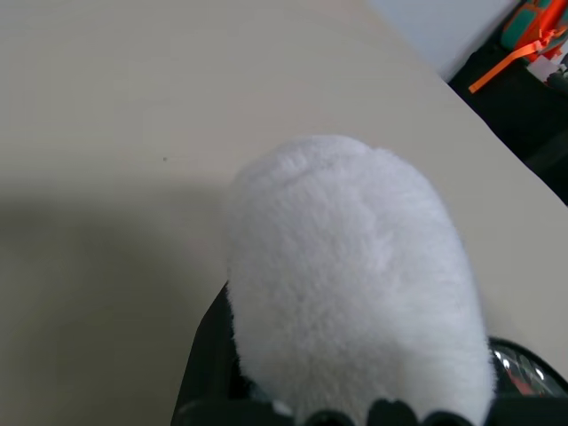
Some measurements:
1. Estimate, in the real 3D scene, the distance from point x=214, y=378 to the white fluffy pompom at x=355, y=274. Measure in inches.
1.3 inches
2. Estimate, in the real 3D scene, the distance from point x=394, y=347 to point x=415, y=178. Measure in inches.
1.4 inches
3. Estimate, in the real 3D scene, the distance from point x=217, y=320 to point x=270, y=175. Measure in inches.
1.4 inches
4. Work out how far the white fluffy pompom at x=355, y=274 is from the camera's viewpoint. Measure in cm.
6.7 centimeters
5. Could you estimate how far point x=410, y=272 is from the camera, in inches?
2.7 inches
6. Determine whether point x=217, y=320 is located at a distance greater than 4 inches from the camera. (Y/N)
N
